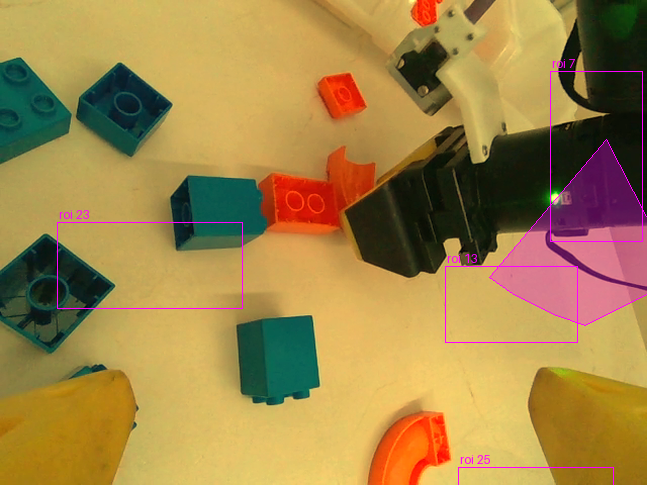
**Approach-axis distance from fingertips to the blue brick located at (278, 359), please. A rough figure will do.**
Approx. 0.09 m.

